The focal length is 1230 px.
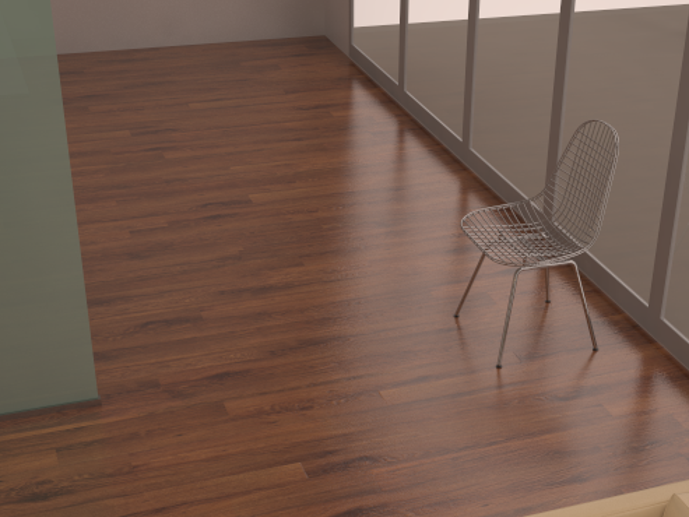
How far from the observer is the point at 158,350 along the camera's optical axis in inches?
200

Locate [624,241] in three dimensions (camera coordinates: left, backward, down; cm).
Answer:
(-121, -529, -8)

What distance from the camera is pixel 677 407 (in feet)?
15.3

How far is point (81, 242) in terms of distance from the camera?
598 centimetres

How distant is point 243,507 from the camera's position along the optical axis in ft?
13.5

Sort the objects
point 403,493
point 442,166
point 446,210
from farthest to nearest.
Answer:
point 442,166 > point 446,210 > point 403,493

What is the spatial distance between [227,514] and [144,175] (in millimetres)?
3018

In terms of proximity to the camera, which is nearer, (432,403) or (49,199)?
(49,199)

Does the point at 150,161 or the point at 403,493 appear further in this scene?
the point at 150,161

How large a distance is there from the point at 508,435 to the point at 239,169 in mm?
2828

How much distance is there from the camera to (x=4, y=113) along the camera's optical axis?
4.15 m

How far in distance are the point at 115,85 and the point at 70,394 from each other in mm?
3784

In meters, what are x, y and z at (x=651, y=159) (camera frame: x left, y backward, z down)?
(-1.25, -4.99, -0.40)

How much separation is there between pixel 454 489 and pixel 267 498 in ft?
2.10

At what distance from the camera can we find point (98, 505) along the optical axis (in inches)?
163

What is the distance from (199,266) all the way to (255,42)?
357cm

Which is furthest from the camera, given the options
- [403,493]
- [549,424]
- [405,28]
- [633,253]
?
[405,28]

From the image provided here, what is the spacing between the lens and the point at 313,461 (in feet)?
14.3

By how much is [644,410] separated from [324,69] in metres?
4.41

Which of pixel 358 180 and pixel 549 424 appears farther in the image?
pixel 358 180

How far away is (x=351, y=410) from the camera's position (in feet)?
15.3

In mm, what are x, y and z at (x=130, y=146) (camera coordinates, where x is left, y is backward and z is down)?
(1191, -7120, -623)

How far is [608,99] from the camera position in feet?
17.3
